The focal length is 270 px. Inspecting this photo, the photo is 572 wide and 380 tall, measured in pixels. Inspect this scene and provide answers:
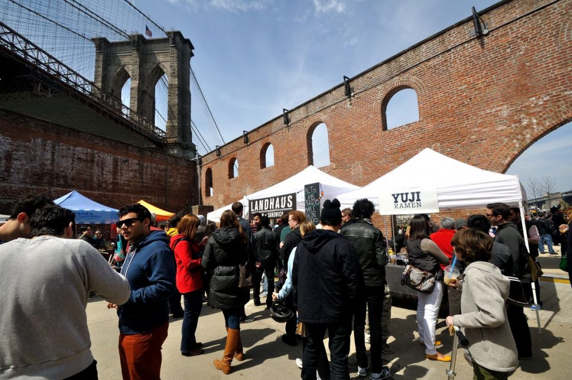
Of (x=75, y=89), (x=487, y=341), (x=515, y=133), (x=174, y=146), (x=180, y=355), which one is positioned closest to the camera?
(x=487, y=341)

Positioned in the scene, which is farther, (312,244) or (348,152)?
(348,152)

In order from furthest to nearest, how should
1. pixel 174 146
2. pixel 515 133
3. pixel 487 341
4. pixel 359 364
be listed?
pixel 174 146, pixel 515 133, pixel 359 364, pixel 487 341

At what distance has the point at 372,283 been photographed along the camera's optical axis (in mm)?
2922

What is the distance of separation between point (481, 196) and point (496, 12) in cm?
632

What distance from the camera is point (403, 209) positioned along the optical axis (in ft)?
16.8

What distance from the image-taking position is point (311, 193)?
6559 millimetres

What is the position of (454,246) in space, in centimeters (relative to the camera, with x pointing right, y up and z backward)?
(138, -46, -222)

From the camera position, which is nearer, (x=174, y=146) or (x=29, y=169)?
(x=29, y=169)

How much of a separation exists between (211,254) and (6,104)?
21.2 meters

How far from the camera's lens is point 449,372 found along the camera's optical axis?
2.09 meters

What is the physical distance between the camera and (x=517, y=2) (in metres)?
7.13

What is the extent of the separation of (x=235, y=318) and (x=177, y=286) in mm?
942

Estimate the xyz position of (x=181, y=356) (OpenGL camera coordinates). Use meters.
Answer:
(-1.32, -2.11, -3.43)

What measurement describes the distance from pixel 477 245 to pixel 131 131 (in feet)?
76.3

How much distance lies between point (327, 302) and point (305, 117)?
11.2 metres

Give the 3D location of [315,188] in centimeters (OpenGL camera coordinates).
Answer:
(72, 5, -649)

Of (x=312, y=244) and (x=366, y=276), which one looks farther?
(x=366, y=276)

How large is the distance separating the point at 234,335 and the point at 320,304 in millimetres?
1400

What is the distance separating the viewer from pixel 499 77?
24.1ft

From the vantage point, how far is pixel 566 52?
6434 millimetres

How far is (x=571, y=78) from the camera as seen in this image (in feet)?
20.8

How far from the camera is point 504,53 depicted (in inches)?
288
